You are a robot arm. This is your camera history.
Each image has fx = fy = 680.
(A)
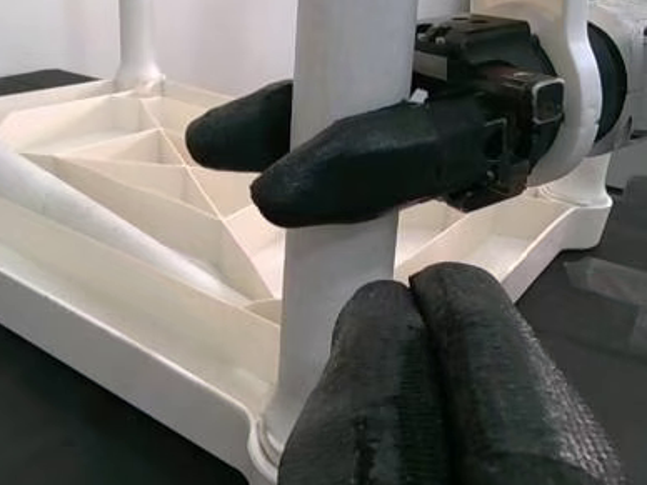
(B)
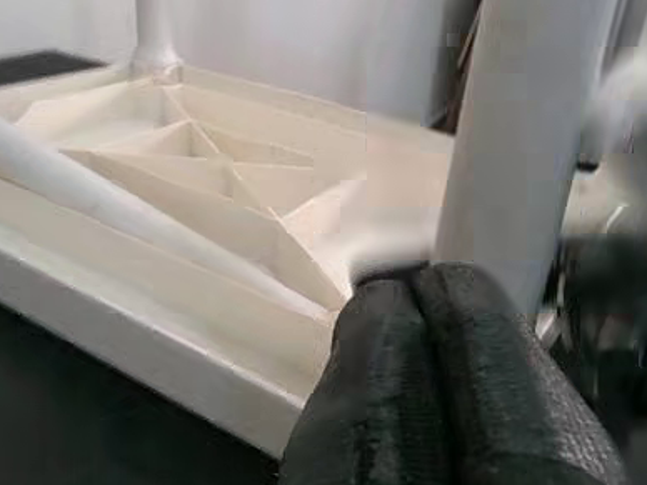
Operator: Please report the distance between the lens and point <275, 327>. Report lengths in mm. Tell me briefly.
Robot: I'd estimate 278 mm.
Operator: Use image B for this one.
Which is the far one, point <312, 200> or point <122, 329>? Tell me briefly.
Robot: Point <312, 200> is further away.
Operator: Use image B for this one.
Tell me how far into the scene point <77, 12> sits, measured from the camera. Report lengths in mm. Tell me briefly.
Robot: Approximately 810 mm.
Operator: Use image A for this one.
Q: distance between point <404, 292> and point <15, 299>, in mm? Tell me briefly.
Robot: About 272 mm.
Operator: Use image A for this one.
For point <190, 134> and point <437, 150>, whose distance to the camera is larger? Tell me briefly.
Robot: Point <190, 134>, by depth.
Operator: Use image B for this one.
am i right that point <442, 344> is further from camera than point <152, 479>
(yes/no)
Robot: no
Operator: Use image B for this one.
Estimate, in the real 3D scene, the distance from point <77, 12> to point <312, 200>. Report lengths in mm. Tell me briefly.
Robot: They're about 553 mm apart.
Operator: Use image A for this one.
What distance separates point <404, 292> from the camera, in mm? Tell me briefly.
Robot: Roughly 91 mm.
